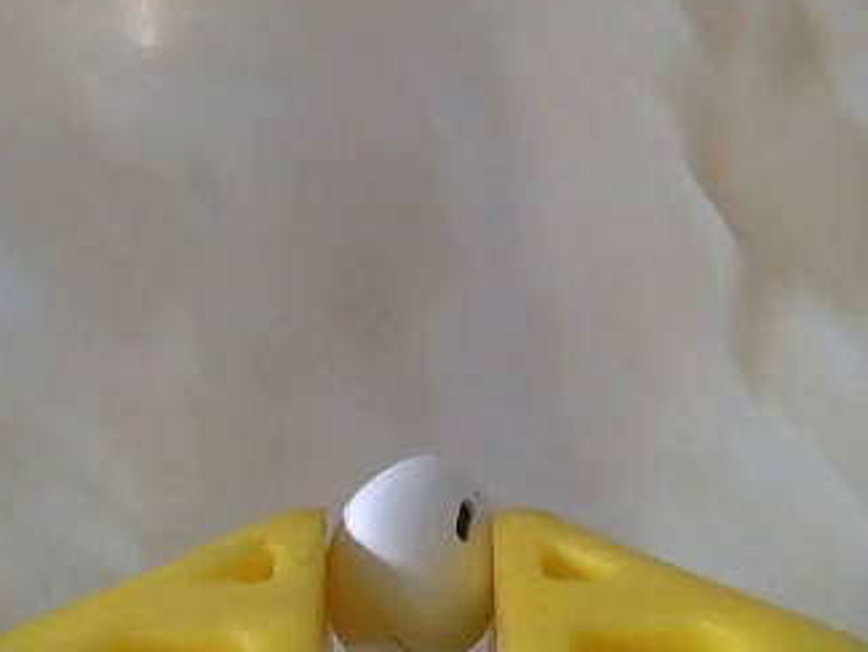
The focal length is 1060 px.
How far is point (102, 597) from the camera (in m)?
0.075
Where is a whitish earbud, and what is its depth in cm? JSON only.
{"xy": [412, 535], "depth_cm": 8.9}
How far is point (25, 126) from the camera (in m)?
0.110
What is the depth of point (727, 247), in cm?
12.7
